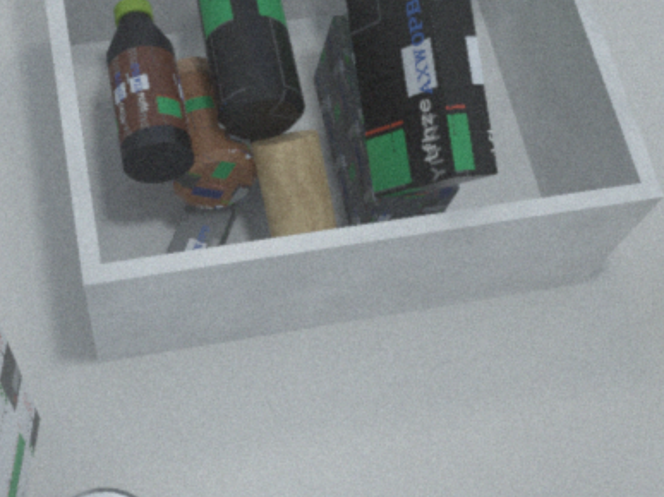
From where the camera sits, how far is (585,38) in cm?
83.0

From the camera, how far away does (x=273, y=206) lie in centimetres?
82.2

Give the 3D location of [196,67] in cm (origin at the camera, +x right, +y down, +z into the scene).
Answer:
(-10.7, -14.2, 86.9)

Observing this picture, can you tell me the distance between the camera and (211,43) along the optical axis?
2.672ft

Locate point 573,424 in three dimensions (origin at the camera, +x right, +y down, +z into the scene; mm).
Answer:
(189, 137, 889)

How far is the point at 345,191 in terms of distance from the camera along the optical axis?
0.918m

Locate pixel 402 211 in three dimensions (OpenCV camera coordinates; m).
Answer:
(0.054, -0.029, 0.860)

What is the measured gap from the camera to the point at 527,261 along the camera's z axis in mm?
851

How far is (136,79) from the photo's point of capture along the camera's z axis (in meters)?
0.797

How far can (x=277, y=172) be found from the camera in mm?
810

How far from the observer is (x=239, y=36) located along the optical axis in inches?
31.53

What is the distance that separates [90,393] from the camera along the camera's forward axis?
0.847 m

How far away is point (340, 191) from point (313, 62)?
12.9 centimetres
